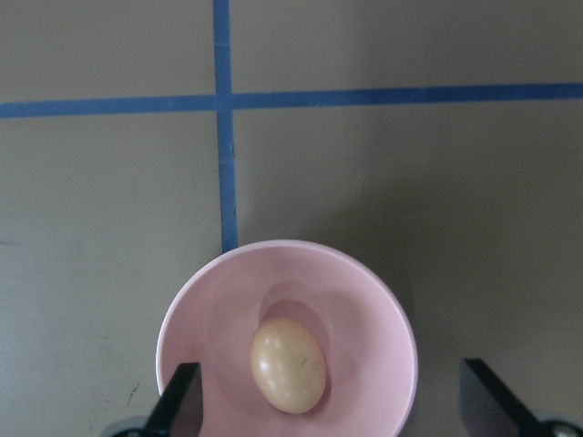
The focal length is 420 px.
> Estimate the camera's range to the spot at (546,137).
0.257 metres.
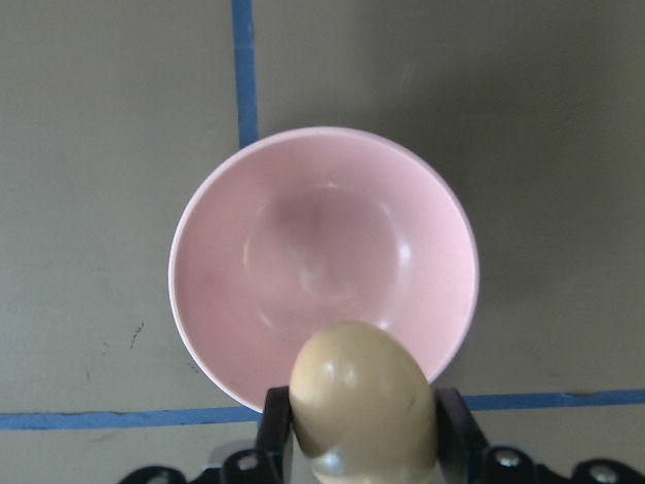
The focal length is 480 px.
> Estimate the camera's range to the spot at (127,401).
0.273 metres.
